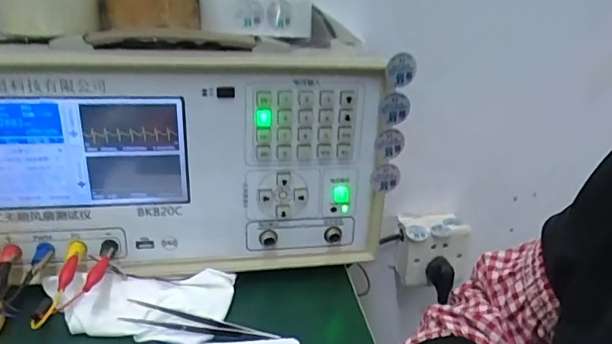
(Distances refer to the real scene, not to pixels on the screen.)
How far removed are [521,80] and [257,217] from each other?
412 millimetres

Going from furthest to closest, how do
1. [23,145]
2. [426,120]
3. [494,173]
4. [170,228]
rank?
[494,173]
[426,120]
[170,228]
[23,145]

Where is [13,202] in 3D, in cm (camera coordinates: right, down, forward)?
(-22.8, 2.4, 37.6)

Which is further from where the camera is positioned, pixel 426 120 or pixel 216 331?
pixel 426 120

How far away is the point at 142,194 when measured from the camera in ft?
1.292

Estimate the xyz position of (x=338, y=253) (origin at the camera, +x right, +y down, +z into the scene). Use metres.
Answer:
(0.030, 0.075, 0.443)

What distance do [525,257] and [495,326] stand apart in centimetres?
5.7

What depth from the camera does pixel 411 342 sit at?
0.314m

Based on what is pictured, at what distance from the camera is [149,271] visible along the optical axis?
0.416 metres

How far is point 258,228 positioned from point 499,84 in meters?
0.385

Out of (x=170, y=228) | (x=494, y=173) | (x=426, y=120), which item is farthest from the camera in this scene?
(x=494, y=173)

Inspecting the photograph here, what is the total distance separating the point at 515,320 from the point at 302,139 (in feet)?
0.668

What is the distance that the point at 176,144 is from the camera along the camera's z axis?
383 millimetres

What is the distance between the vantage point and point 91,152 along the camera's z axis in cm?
37.4

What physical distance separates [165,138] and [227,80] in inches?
2.74

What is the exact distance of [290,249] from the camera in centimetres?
43.5

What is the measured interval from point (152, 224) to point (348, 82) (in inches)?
7.83

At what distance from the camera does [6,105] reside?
0.350 metres

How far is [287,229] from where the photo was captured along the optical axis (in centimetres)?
42.9

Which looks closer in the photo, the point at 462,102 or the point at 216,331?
the point at 216,331

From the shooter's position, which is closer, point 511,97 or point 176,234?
point 176,234

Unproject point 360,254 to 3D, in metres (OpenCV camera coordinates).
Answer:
(0.051, 0.077, 0.448)

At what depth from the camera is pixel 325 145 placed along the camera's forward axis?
39.8cm
